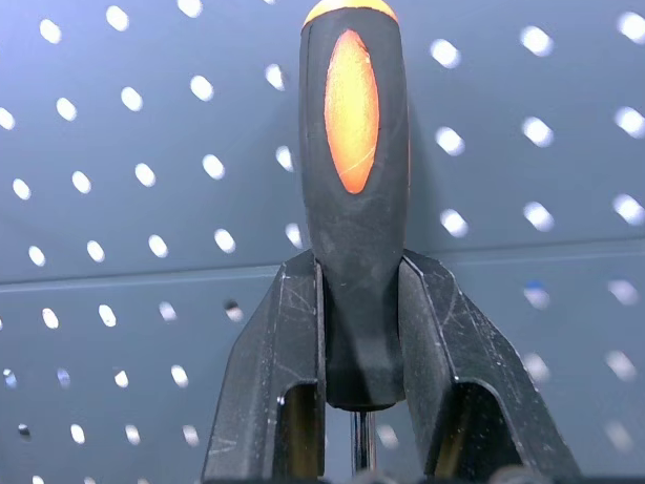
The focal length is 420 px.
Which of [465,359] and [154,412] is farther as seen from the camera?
[154,412]

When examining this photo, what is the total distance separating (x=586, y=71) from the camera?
0.118 m

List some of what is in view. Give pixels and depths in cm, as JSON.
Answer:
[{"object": "orange-and-black screwdriver", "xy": [353, 147], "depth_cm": 8.0}, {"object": "pegboard", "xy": [112, 147], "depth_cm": 13.7}]

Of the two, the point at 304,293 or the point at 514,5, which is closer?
the point at 304,293

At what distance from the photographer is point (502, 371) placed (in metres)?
0.061

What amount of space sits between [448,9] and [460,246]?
7.0 centimetres

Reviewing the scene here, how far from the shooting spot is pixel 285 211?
13.3cm

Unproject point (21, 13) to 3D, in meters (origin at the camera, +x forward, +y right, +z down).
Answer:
(0.132, -0.097, -0.074)

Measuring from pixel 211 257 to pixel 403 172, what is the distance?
3.18 inches

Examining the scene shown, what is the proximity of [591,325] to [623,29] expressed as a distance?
0.087m

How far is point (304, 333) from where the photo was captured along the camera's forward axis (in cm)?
6.7

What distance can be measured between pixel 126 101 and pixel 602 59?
14.4 centimetres

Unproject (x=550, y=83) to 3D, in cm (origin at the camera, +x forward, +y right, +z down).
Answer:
(11.9, 6.6, -4.6)

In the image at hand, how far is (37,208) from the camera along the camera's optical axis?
0.144m

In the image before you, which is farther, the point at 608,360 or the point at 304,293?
the point at 608,360

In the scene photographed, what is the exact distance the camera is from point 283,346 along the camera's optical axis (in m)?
0.065

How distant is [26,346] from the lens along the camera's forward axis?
15.6 cm

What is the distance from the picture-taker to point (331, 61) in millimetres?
81
